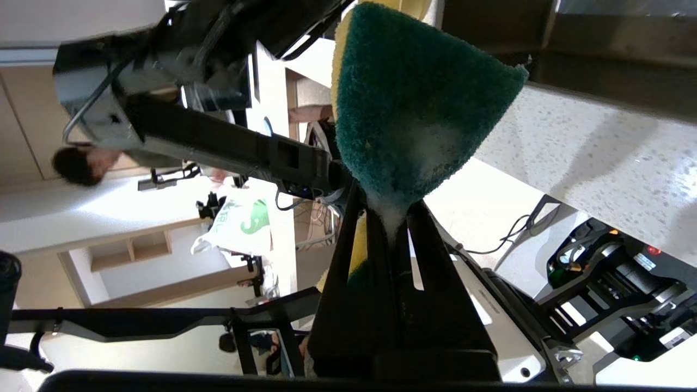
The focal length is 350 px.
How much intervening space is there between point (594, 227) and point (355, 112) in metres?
1.116

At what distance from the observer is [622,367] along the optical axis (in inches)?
37.39

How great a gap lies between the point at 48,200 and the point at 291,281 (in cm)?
297.7

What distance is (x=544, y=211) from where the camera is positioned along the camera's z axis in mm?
1087

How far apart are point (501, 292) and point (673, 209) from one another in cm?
34.4

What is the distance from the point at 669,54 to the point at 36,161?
423.3 centimetres

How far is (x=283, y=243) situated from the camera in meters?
1.682

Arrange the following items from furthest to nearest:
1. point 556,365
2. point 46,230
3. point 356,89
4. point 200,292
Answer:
point 200,292 → point 46,230 → point 556,365 → point 356,89

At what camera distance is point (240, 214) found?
181.0cm

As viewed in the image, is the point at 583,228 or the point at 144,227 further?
the point at 144,227

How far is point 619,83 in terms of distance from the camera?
0.379 metres

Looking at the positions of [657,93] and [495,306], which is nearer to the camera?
[657,93]

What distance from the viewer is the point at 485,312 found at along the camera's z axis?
47.0 centimetres

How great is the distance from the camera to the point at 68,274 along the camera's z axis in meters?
3.324

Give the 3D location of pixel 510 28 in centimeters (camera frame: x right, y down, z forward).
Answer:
(23.3, -25.3, 51.0)

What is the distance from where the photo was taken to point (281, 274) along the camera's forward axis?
5.903 ft

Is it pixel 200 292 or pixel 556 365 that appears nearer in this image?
pixel 556 365

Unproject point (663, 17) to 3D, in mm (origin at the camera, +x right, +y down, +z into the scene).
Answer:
(367, -216, 409)

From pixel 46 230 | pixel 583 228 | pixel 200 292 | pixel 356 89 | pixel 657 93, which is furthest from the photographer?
pixel 200 292

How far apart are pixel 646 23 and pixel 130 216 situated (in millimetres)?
4010

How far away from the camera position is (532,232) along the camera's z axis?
1.119 m

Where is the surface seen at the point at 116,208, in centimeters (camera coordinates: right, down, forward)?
(-232.8, 8.8, 342.1)

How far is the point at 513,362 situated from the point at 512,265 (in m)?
0.853
